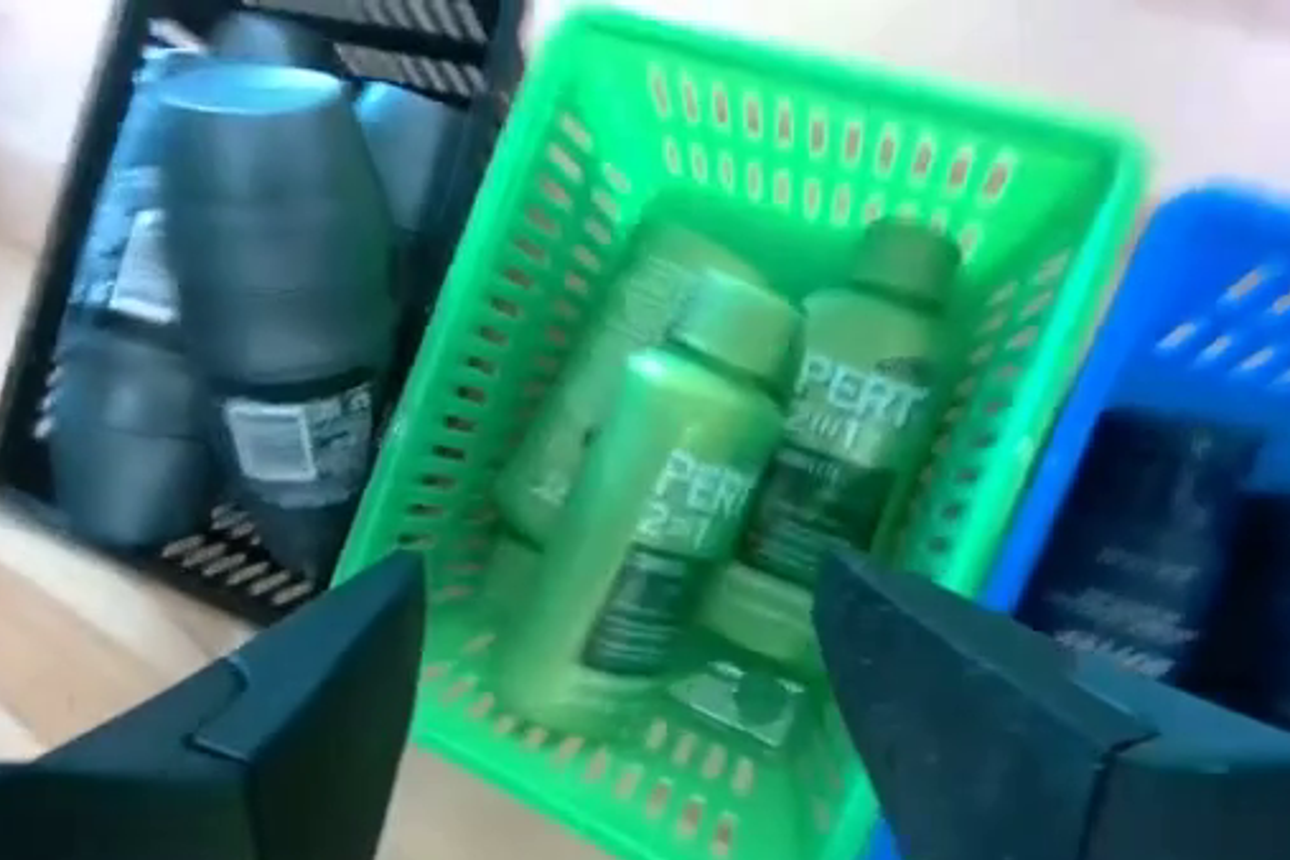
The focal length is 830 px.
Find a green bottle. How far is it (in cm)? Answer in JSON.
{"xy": [652, 517], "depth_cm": 16.4}
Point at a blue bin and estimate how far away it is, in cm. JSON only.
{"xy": [1240, 329], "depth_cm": 15.6}
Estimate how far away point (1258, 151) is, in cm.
17.8
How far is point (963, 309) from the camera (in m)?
0.18
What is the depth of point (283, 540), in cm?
19.0
